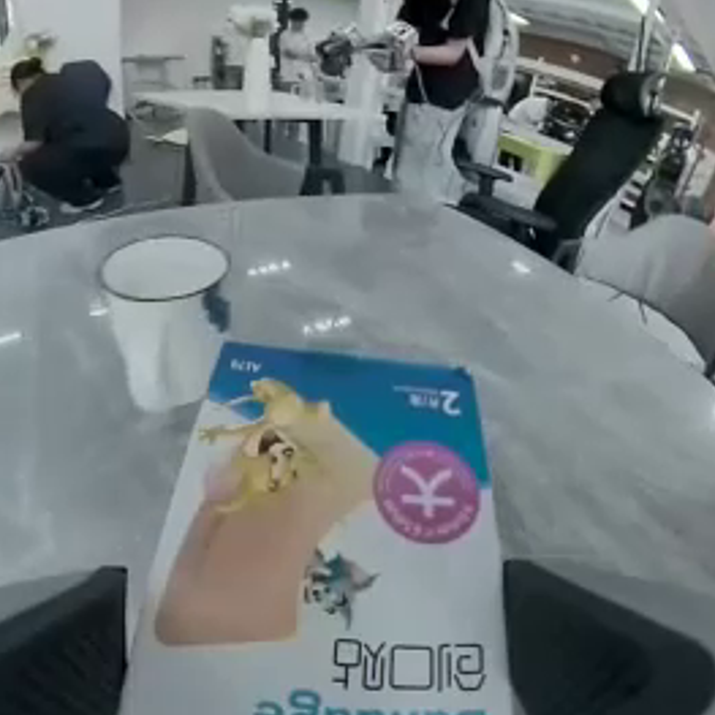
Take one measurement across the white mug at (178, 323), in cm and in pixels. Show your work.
Real size ≈ 6.5 cm
Edge pixels: (110, 323), (224, 323)
Size in the image = 224 - 110 = 114 px
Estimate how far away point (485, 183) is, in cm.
151.7
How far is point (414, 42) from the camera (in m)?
1.23
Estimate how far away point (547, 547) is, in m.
0.23
